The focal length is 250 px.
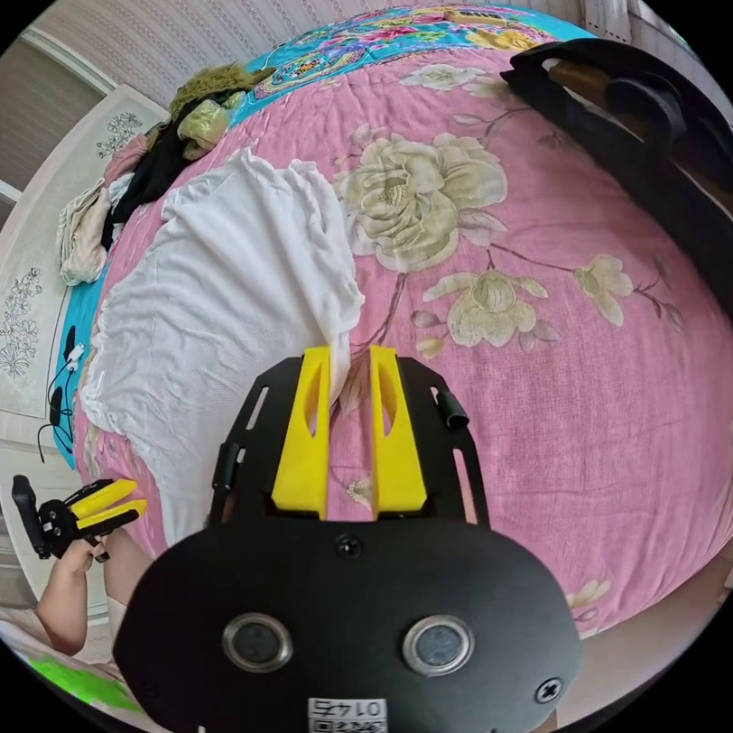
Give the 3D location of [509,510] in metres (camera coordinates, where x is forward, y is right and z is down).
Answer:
(0.139, 0.095, 0.096)

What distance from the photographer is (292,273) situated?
0.22m

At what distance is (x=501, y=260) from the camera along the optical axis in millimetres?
161

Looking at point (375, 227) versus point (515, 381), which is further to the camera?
point (375, 227)

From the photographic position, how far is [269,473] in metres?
0.06

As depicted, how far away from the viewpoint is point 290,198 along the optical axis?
0.798ft

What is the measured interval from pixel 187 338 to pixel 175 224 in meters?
0.23

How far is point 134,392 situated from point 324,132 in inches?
17.59

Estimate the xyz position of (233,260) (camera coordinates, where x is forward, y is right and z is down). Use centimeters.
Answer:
(25.8, -15.8, -12.5)

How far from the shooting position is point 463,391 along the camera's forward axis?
16.0 cm

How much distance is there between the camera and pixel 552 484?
0.426 feet

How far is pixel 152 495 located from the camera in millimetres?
237

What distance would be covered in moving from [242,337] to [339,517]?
7.23 inches

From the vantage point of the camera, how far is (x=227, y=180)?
289mm

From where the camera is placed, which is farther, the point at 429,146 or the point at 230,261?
the point at 230,261

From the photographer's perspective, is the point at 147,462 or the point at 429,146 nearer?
the point at 429,146

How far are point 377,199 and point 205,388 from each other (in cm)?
25.9

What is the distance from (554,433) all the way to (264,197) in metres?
0.37

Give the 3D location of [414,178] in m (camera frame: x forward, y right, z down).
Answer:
(0.200, 0.050, -0.179)

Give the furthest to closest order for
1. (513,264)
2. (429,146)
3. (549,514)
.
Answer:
(429,146)
(513,264)
(549,514)

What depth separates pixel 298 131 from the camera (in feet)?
0.86

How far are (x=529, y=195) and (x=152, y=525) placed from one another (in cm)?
58.8

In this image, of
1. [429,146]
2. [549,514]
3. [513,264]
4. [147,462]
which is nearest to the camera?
[549,514]
